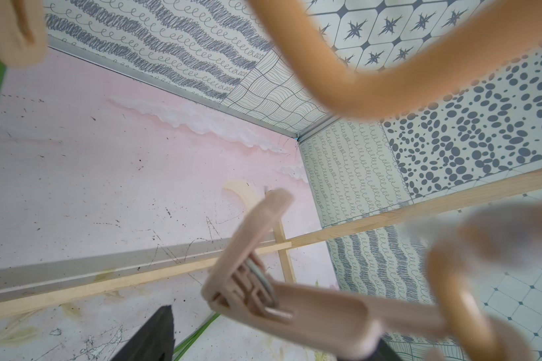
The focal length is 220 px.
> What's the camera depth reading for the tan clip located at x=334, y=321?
65 mm
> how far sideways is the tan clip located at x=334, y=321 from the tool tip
Right: 23 mm
